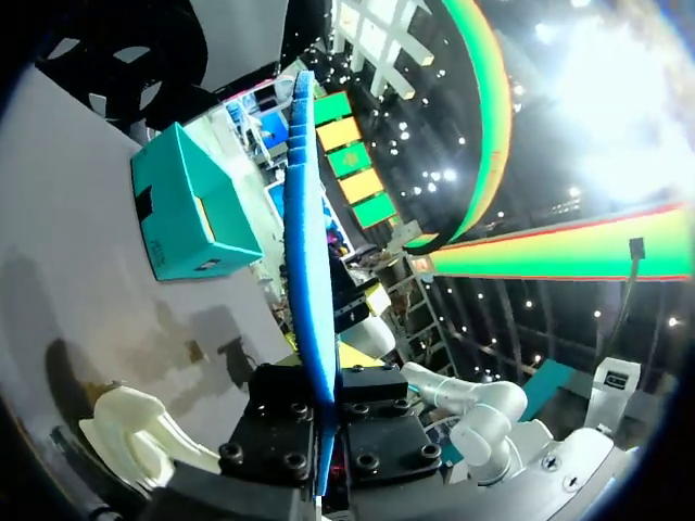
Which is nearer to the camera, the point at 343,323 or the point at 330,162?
the point at 343,323

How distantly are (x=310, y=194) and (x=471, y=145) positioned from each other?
488.2 centimetres

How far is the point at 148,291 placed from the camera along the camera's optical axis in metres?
0.288

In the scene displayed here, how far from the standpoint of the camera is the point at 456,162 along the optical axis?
4199mm

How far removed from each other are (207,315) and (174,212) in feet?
0.813

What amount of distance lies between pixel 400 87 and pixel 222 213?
5301 millimetres

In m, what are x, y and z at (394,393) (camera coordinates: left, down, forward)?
(-0.017, 0.043, 0.063)

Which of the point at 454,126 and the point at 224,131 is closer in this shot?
the point at 454,126

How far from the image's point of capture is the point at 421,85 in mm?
3709

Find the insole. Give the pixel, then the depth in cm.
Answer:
[310,249], 5.6 cm

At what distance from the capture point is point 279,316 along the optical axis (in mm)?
2741

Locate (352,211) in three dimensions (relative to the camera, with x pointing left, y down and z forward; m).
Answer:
(-0.363, -1.456, 6.754)

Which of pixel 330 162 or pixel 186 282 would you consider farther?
pixel 330 162

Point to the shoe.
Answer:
[136, 434]

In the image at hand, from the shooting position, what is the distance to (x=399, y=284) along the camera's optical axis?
7.941 feet

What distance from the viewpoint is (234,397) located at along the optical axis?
1.224 feet

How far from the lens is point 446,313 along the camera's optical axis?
6.505 meters

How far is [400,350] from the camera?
2.388m

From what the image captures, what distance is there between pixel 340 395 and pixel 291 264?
1.80 inches
